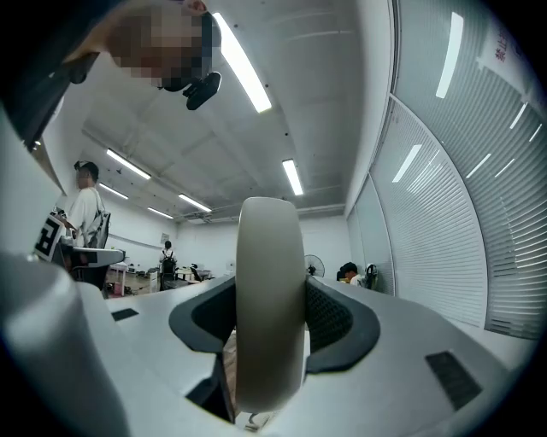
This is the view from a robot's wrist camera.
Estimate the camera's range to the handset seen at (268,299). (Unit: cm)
7 cm
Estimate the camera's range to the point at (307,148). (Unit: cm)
260 cm
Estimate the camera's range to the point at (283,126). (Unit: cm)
224 cm
